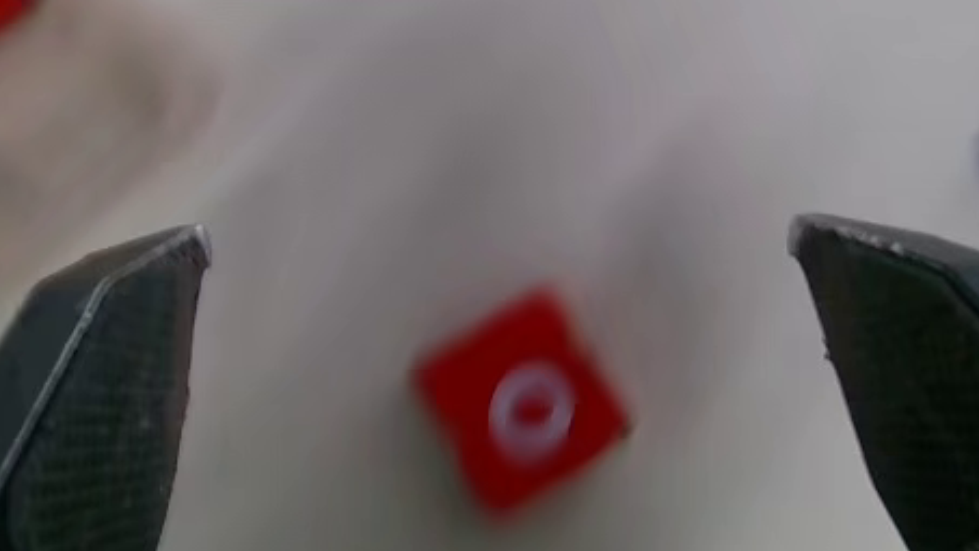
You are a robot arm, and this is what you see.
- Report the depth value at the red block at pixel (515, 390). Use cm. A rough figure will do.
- Somewhere near 15 centimeters.
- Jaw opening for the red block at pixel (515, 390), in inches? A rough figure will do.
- Best guess: 1 inch.
